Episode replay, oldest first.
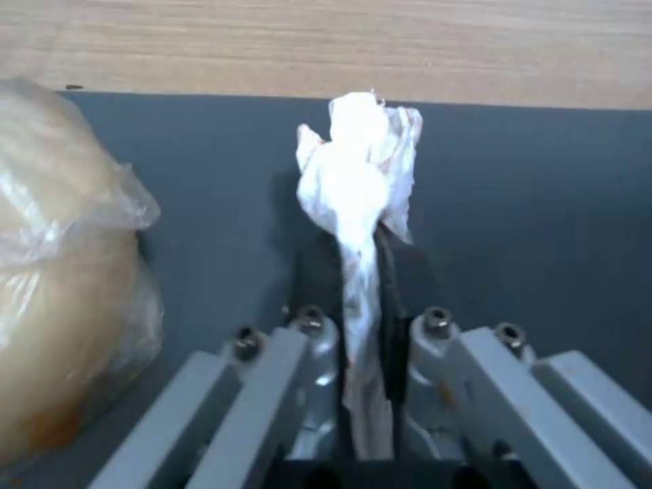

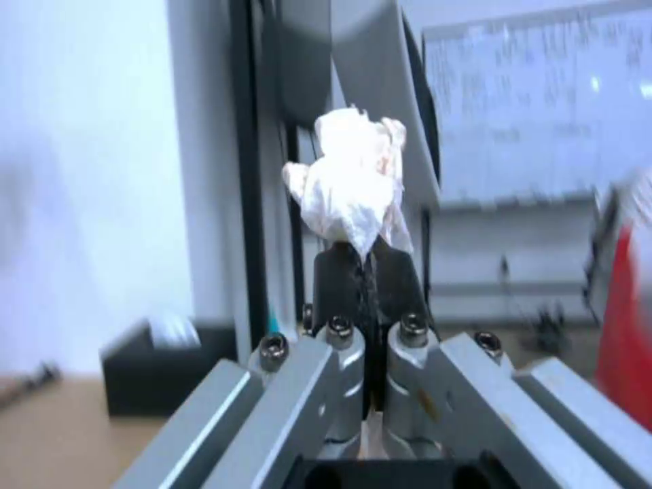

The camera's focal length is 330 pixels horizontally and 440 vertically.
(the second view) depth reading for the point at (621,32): 2240 mm
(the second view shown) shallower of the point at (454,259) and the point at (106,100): the point at (106,100)
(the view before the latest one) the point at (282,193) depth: 136 mm
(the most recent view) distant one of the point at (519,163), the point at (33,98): the point at (519,163)
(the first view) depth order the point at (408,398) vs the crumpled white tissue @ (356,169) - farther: the crumpled white tissue @ (356,169)
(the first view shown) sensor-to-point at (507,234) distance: 141 mm
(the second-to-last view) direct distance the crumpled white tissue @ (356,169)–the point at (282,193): 36 mm
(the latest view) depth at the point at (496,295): 2688 mm
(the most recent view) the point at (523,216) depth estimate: 2573 mm
